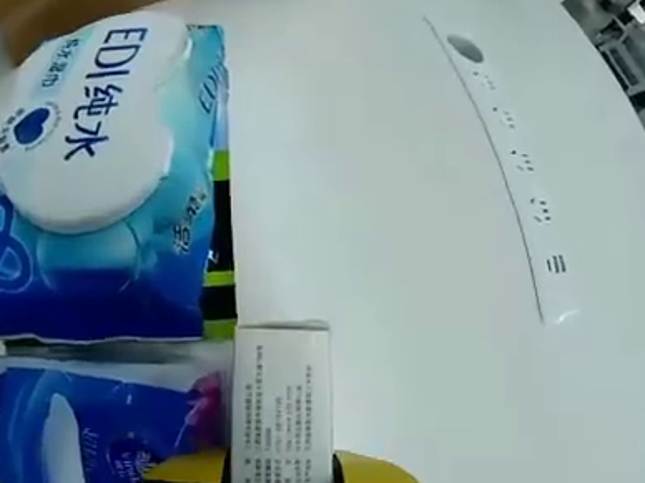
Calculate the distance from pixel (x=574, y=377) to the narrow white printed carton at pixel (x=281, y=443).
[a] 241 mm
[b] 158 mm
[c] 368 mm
[a]

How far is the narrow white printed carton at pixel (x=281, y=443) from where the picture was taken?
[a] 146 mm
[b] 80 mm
[b]

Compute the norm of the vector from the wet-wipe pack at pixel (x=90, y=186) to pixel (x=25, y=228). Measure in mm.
27 mm

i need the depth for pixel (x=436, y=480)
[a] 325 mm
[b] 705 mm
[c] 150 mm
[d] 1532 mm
[c]

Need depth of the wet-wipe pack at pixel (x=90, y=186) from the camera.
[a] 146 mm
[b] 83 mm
[b]

